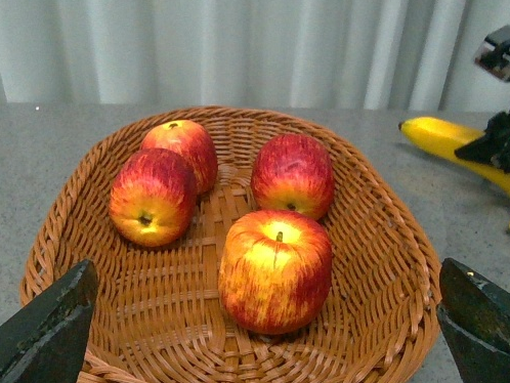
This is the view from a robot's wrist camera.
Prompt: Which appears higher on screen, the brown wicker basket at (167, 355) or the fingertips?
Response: The fingertips are higher in the shot.

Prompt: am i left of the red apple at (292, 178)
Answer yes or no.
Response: Yes.

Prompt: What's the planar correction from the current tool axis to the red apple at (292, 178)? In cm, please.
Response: Shift 4.3cm right and 8.7cm down.

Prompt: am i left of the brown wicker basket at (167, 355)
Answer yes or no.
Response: No.

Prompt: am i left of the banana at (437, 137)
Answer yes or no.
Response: Yes.

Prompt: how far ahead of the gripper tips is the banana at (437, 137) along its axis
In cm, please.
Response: That'd be 33.8cm.

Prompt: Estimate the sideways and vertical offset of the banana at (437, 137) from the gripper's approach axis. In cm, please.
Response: The gripper should go 22.9cm right and 11.6cm down.

